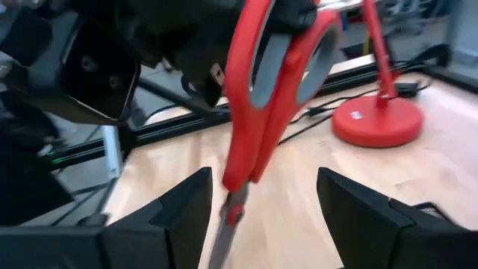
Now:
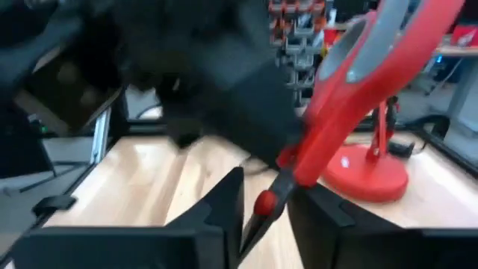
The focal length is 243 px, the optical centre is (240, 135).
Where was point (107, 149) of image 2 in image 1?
[122, 163]
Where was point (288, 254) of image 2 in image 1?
hidden
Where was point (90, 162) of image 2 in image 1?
[111, 178]
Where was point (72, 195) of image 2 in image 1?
[104, 212]
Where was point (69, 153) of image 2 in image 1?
[85, 180]
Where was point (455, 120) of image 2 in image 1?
[454, 51]
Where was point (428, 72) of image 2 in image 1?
[415, 10]
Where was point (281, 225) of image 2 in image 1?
[309, 189]
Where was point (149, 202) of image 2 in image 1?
hidden
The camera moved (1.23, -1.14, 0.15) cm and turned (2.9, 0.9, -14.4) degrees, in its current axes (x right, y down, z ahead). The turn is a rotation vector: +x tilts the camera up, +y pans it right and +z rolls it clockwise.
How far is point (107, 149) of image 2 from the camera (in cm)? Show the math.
Match in image 1: (122, 163)
Lens distortion: small
Corrected for the turn = (122, 163) rotated by (-2.9, -0.9, 14.4) degrees = (112, 145)
Disparity in x = 112 - 107 = 5 px, too small to triangulate
Estimated depth ≈ 53.9 cm
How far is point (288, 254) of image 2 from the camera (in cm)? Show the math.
Match in image 1: hidden, so can't triangulate
Estimated depth ≈ 31.3 cm
